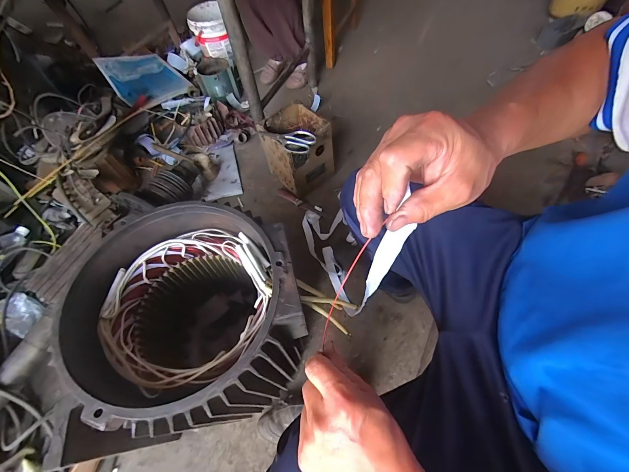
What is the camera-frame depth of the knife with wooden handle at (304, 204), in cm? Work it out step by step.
Edge pixels: (277, 190), (326, 216)
Physical size parallel to the image plane ≈ 21.1 cm
Apparent size = √((326 - 277)² + (216 - 190)²) = 55 px
Focal length ≈ 280 px
Depth = focal length · physical size / apparent size = 280 · 21.1 / 55 = 107.4 cm
